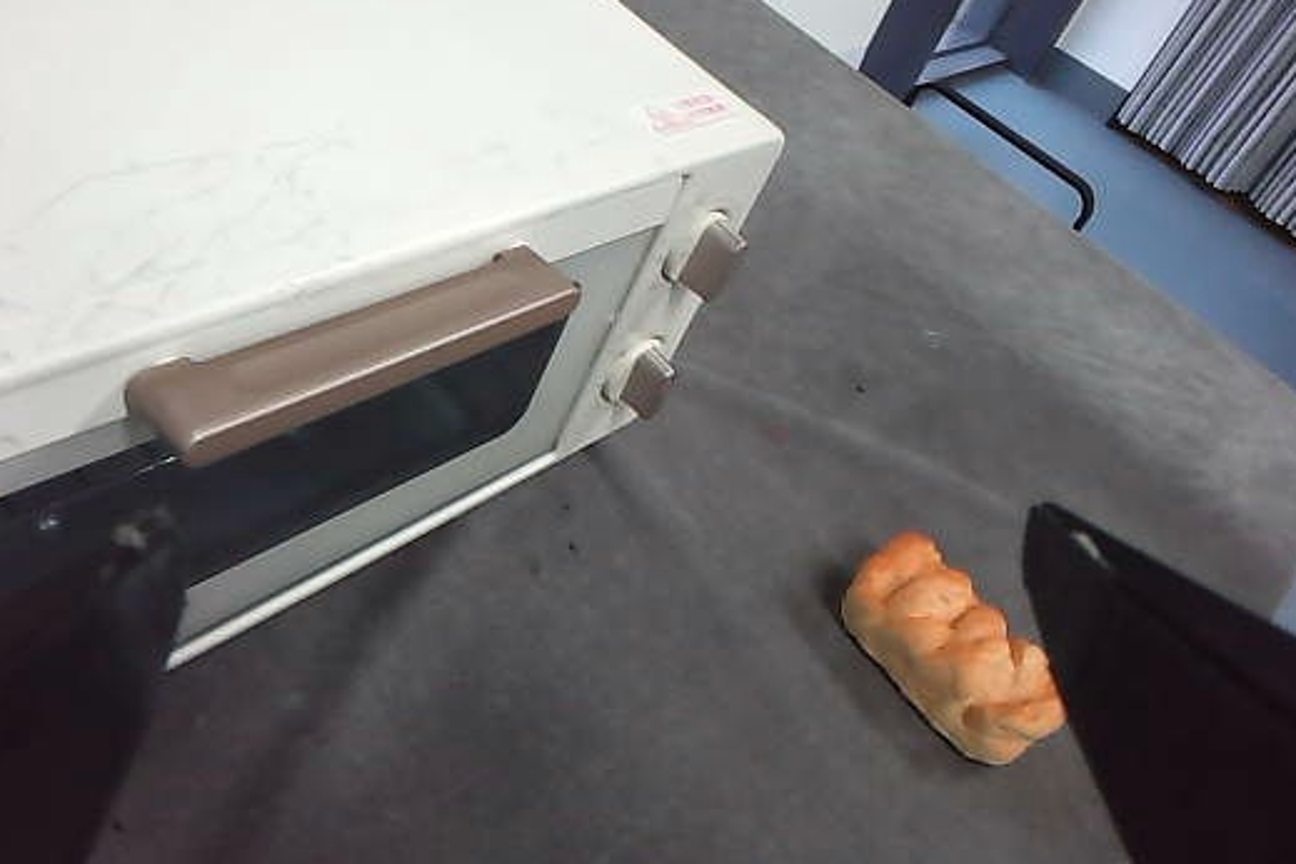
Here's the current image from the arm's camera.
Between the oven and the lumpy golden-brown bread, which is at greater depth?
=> lumpy golden-brown bread
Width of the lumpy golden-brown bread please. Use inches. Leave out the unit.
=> 2.3
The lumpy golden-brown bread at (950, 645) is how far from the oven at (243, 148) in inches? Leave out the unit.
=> 14.4
